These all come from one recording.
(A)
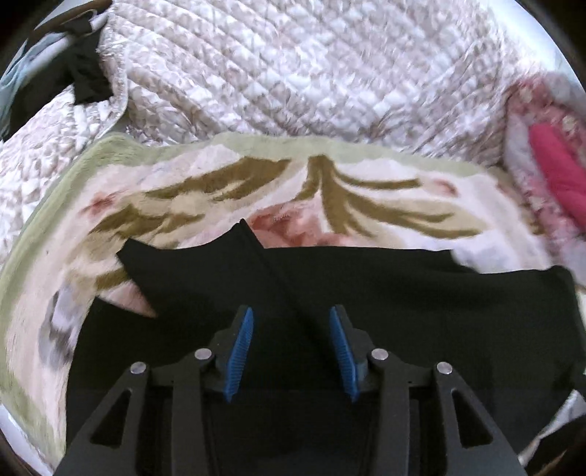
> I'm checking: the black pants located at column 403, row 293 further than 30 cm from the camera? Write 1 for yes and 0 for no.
0
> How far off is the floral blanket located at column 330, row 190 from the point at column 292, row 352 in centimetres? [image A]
Approx. 19.5 cm
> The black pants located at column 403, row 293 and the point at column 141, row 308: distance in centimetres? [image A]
Approx. 20.3 cm
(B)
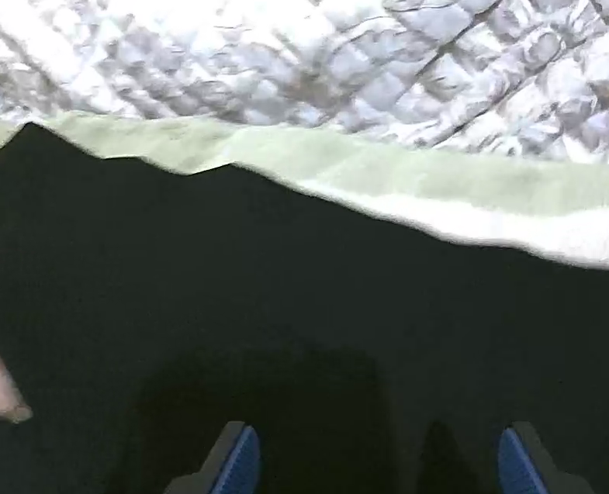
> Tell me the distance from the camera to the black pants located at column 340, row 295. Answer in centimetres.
Approx. 19.8 cm
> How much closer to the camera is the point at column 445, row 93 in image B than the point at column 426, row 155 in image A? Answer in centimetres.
4.8 cm
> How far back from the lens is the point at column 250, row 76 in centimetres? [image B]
Approx. 36.0 cm
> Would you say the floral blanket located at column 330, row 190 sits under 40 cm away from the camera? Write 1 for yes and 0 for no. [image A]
1
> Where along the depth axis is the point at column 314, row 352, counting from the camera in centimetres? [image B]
Approx. 18.5 cm
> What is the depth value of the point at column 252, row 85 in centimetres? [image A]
Approx. 29.0 cm
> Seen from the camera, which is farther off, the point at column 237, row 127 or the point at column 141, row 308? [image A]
The point at column 237, row 127
